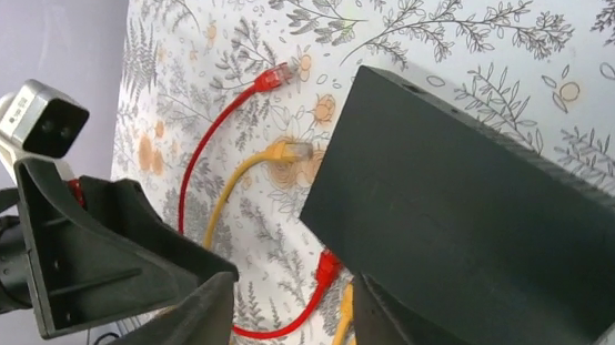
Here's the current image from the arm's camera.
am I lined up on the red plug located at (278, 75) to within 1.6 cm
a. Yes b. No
b

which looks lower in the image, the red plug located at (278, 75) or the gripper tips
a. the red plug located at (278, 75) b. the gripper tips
b

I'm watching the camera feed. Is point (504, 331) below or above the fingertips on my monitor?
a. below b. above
a

